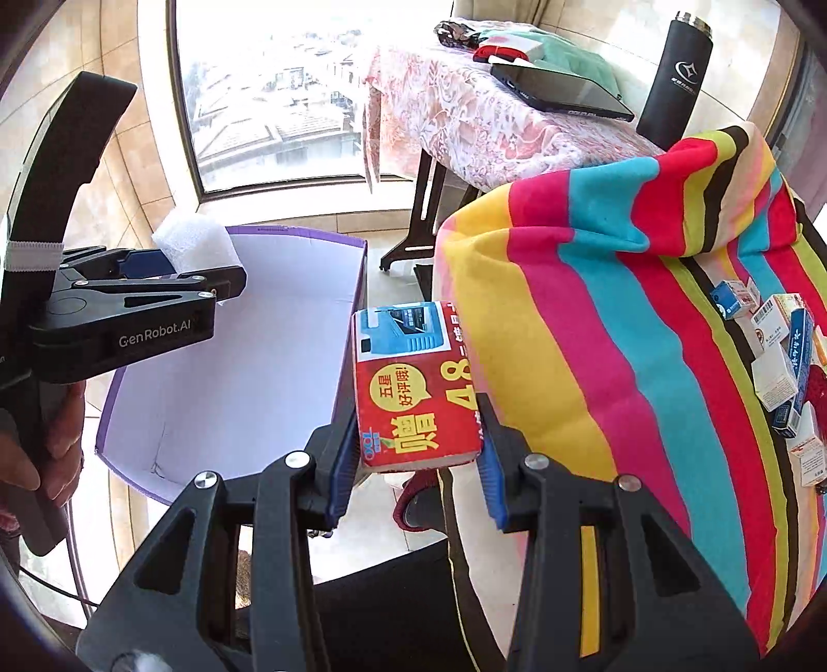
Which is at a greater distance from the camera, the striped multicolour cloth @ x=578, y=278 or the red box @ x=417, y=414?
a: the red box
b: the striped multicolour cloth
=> b
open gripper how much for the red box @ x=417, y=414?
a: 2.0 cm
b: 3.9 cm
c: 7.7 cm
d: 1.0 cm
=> b
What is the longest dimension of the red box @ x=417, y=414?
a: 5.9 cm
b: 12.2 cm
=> a
